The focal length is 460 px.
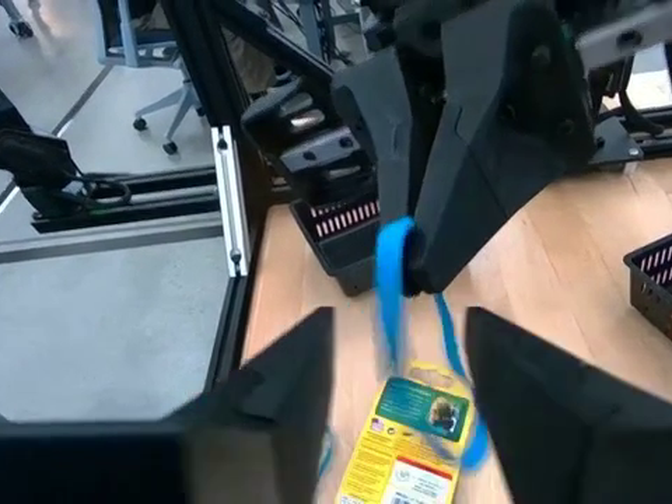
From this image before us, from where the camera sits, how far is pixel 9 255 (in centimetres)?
193.5

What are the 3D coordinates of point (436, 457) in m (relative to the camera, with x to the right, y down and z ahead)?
(0.067, 0.138, 0.302)

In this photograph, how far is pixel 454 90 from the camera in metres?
0.124

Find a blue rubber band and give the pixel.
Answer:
(396,286)

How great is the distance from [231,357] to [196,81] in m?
0.258

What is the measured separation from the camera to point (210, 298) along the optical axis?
154.8cm

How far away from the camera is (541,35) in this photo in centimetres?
11.6

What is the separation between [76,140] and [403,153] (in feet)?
9.395

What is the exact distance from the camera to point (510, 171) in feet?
0.419

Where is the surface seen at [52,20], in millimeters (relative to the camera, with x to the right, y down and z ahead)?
(-2587, -2121, 4265)

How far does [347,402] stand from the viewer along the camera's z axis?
13.89 inches

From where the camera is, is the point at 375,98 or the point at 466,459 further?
the point at 466,459

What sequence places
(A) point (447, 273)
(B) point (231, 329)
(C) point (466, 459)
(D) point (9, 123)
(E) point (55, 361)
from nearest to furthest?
(A) point (447, 273) → (C) point (466, 459) → (B) point (231, 329) → (D) point (9, 123) → (E) point (55, 361)

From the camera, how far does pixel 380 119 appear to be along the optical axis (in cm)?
14.1

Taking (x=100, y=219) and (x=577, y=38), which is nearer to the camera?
(x=577, y=38)

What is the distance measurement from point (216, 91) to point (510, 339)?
423mm

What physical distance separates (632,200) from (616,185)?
0.026 metres

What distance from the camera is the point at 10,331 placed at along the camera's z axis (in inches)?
63.55
